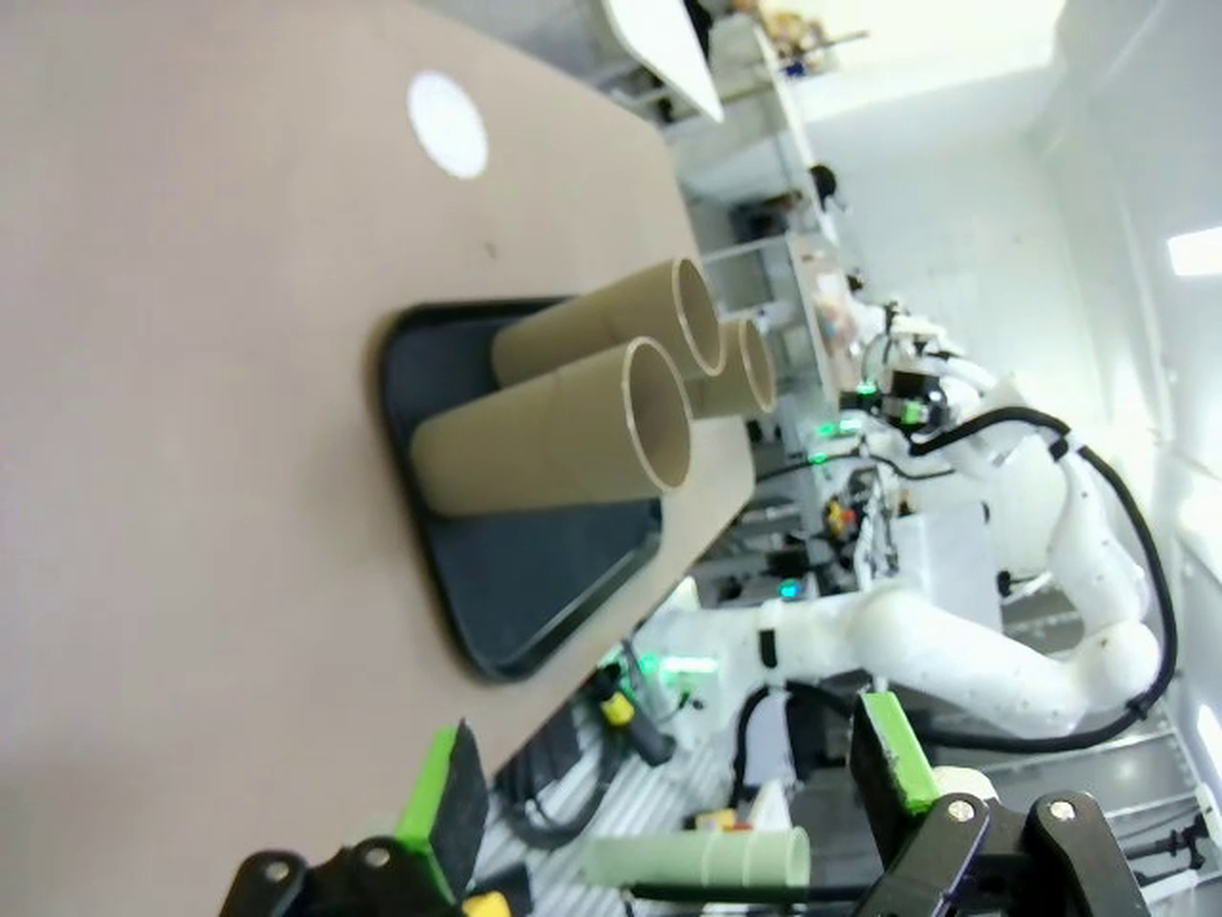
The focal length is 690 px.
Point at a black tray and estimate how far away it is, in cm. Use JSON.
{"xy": [520, 577], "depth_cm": 49.9}
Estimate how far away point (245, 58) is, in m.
0.330
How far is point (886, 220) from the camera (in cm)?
456.6
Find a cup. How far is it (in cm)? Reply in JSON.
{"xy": [596, 430], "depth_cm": 34.4}
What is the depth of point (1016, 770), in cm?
348.3
